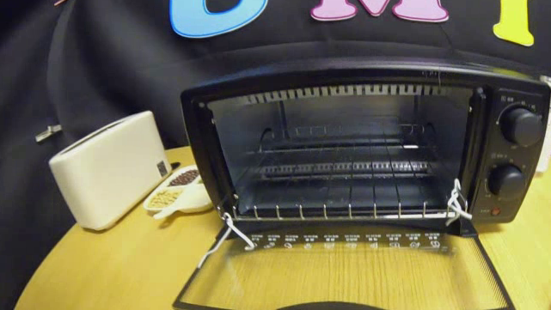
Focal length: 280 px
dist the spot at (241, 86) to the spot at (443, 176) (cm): 24.7
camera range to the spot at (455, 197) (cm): 22.8
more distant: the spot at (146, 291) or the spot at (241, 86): spot at (146, 291)
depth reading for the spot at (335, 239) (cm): 29.0
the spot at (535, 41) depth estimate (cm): 53.0
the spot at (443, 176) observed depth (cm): 28.5
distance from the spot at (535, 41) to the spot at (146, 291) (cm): 114.0
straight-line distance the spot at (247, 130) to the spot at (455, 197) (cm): 26.2
